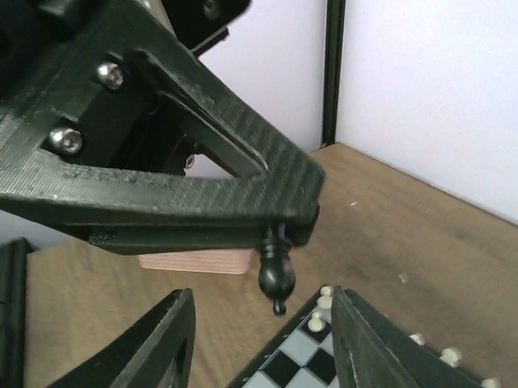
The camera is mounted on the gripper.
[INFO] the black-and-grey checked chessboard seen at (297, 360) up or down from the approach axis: Down.
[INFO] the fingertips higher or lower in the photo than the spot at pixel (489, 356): Higher.
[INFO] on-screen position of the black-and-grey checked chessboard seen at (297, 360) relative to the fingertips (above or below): Below.
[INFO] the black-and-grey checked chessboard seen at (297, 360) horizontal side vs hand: Right.
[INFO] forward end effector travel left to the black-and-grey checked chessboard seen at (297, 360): 16cm.
